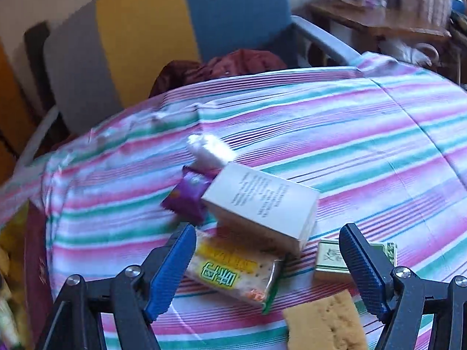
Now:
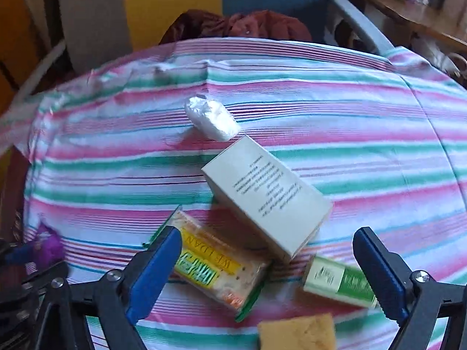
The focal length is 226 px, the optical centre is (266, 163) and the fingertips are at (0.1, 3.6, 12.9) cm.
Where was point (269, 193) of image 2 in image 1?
[263, 198]
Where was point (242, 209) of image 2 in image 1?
[244, 217]
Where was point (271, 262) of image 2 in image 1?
[284, 258]
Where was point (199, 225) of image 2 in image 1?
[215, 238]
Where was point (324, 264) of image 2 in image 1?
[330, 247]
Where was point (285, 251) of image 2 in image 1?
[290, 238]
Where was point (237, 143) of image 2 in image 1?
[226, 168]
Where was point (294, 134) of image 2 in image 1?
[283, 150]
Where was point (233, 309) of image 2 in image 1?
[258, 304]
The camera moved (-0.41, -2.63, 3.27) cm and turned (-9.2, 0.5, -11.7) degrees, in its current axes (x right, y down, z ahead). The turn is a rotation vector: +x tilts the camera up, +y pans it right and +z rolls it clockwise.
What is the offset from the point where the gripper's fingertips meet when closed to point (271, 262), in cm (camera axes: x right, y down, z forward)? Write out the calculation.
Match in image 1: (284, 258)
Lens distortion: small
Corrected for the turn = (284, 258) rotated by (9.2, -0.5, 11.7) degrees = (266, 219)
Parallax in y = 219 - 262 = -43 px
Pixels from centre = 219 - 163 = 56 px
Depth = (focal length · move down - pixels from centre · move ahead) / parallax = (226 · (-2.63) - 56 · 3.27) / (-43) = (-594.38 - 183.12) / (-43) = -777.5 / (-43) = 18.1 cm
Right of the camera ≈ 0.4 cm
Down from the camera ≈ 8.5 cm
From the fingertips = (right, down, depth) - fingertips = (0.4, 8.5, 18.1) - (0.1, 3.6, 12.9) = (0.3, 4.9, 5.2) cm
Between the fingers? no
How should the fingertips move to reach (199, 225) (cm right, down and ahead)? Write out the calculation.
Match in image 1: (215, 238)
Lens distortion: small
Corrected for the turn = (215, 238) rotated by (9.2, -0.5, 11.7) degrees = (205, 188)
Parallax in y = 188 - 225 = -37 px
Pixels from centre = 188 - 163 = 25 px
Depth = (focal length · move down - pixels from centre · move ahead) / parallax = (226 · (-2.63) - 25 · 3.27) / (-37) = (-594.38 - 81.75) / (-37) = -676.13 / (-37) = 18.3 cm
Right of the camera ≈ -5.8 cm
Down from the camera ≈ 5.3 cm
From the fingertips = (right, down, depth) - fingertips = (-5.8, 5.3, 18.3) - (0.1, 3.6, 12.9) = (-5.9, 1.7, 5.4) cm
Between the fingers? no
